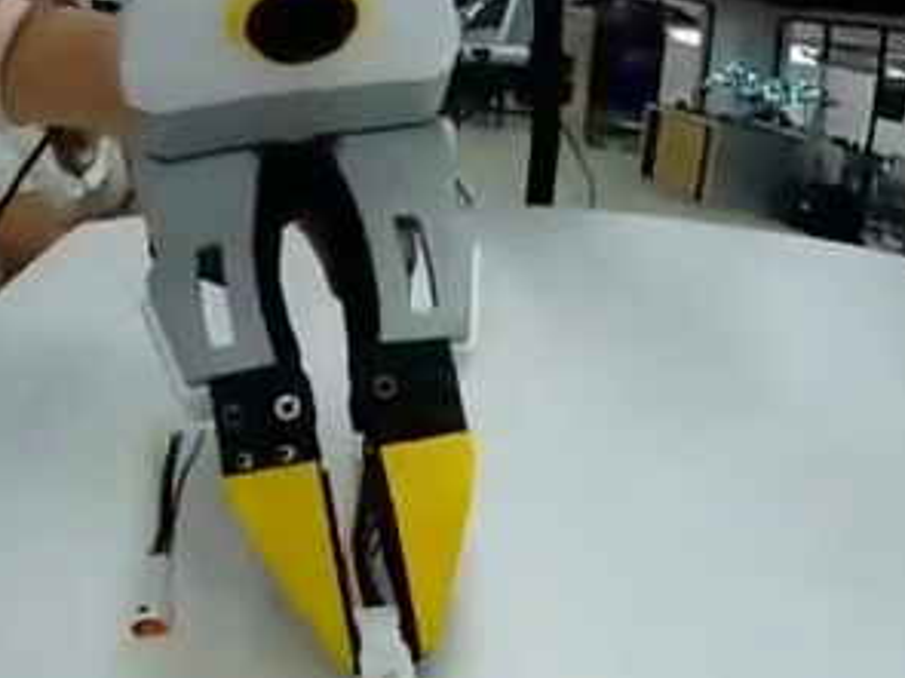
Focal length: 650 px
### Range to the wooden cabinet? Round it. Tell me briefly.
169 in.

